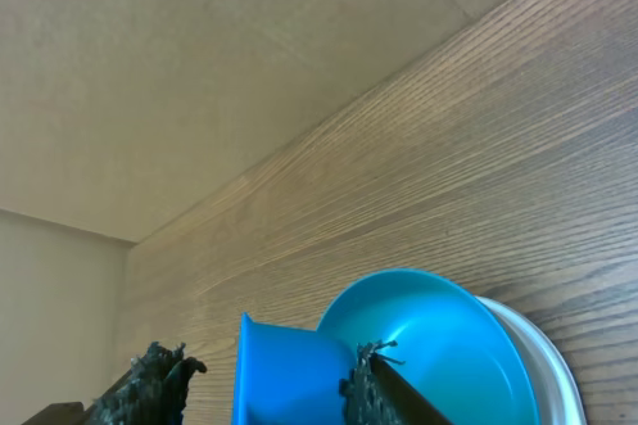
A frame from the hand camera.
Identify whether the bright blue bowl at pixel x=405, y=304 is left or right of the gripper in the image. Right
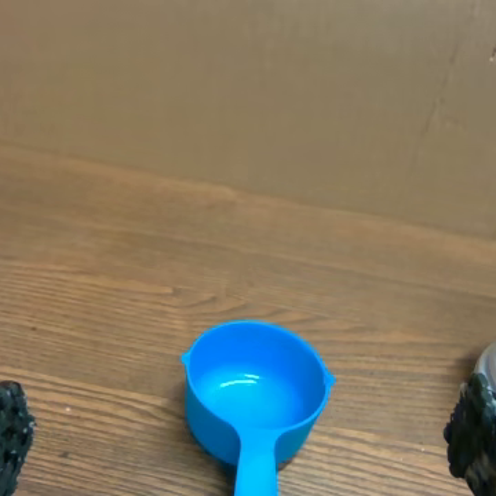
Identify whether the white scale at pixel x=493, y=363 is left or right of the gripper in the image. Right
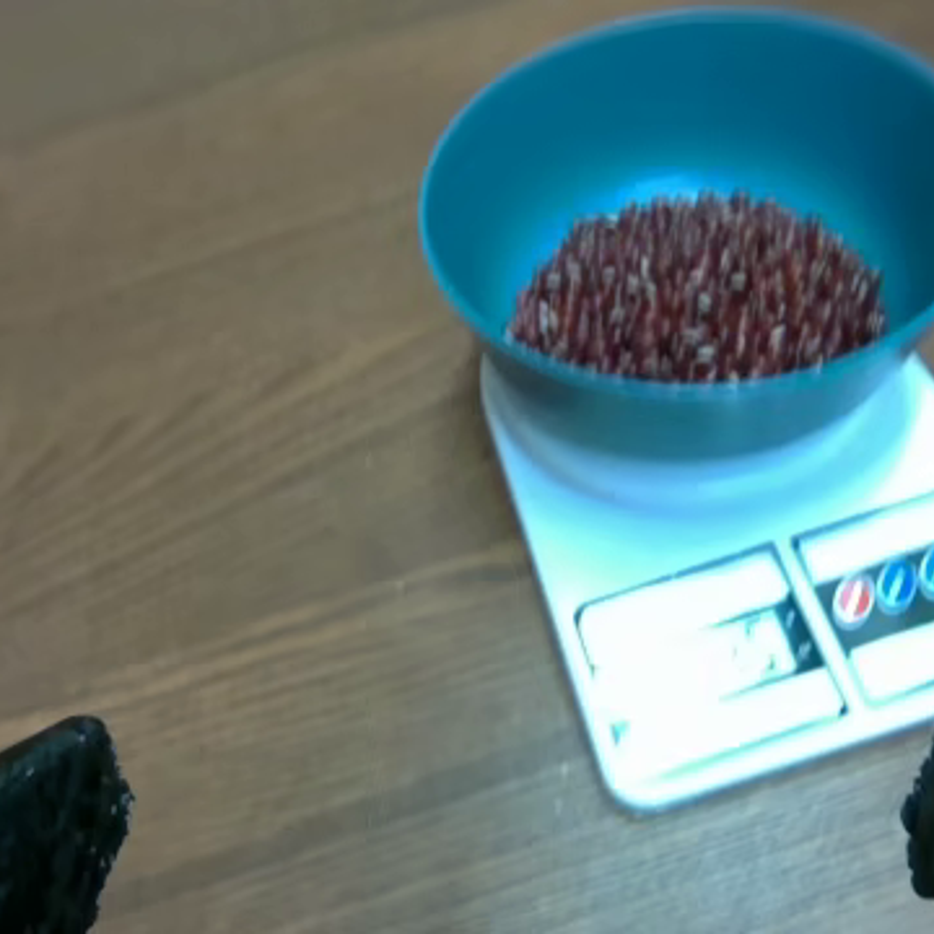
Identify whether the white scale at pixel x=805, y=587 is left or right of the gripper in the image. Right
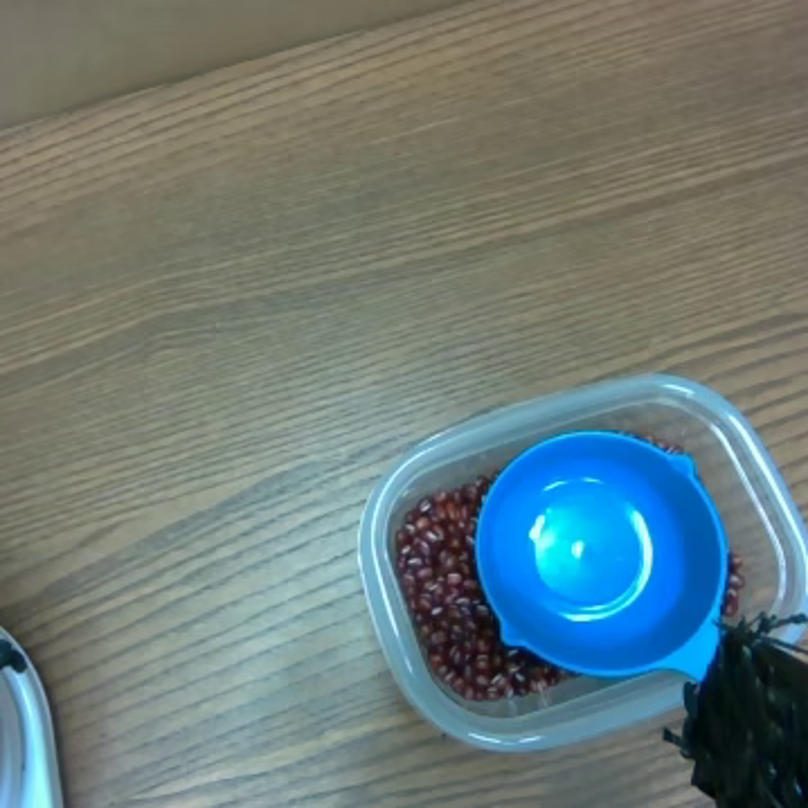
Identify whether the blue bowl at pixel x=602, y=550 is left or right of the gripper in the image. Right
